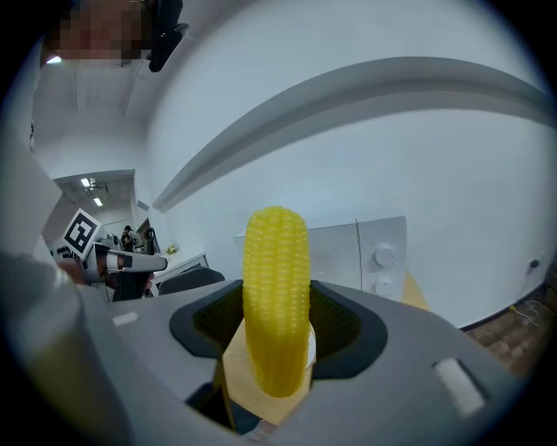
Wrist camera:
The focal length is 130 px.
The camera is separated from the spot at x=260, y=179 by 0.721 metres.
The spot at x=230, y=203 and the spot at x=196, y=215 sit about 0.539 metres from each other.
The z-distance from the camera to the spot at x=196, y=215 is 1.154 metres.
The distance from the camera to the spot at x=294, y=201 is 0.648 metres.
